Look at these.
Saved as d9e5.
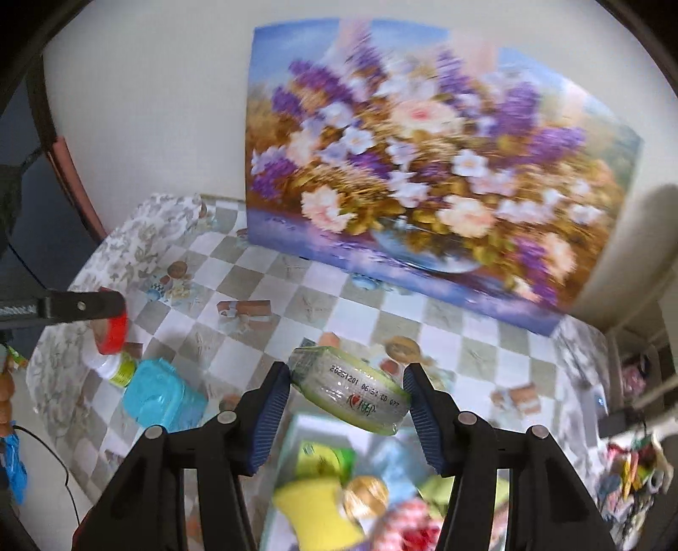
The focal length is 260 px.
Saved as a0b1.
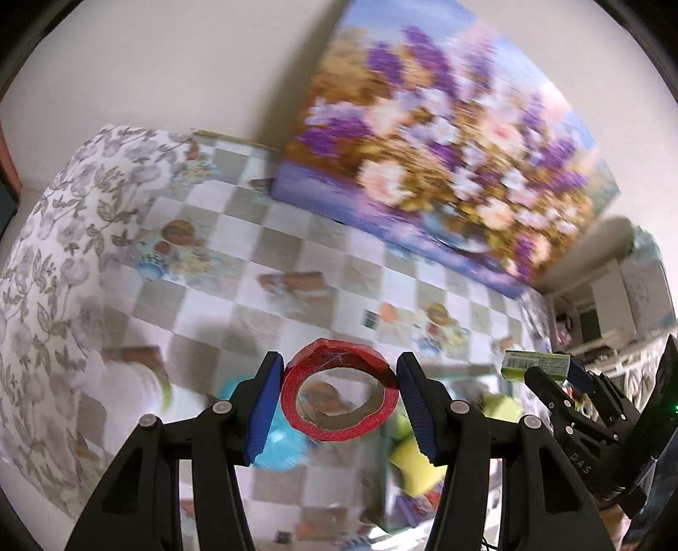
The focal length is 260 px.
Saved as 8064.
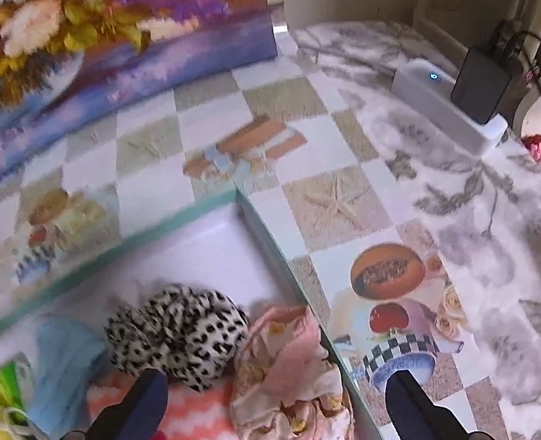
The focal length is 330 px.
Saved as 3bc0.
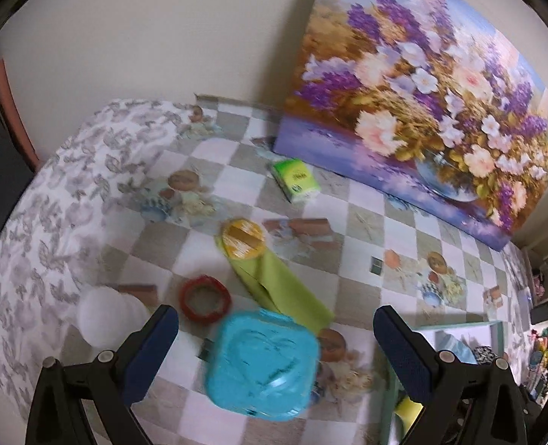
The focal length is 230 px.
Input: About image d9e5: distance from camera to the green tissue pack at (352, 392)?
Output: approx. 3.7 in
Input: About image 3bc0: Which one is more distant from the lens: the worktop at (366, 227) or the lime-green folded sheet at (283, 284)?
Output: the worktop
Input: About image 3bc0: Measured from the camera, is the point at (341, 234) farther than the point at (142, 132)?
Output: no
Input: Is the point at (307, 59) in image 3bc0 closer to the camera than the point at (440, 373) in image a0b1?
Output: yes
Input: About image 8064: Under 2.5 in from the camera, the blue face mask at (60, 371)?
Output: no
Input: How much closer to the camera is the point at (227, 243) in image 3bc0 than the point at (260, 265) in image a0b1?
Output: 3.0 in
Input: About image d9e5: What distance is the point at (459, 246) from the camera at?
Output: approx. 13.2 in
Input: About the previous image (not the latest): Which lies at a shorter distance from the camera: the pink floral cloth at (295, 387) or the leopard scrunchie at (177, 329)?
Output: the pink floral cloth
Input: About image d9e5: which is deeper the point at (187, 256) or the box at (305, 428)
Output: the point at (187, 256)
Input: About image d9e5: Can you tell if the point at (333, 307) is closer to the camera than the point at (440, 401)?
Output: no
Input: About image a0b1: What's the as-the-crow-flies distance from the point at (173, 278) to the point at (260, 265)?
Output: approx. 4.9 in
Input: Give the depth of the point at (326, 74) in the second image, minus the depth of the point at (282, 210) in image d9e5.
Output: -6.3 in
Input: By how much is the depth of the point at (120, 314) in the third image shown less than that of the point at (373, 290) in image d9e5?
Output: 9.0 in
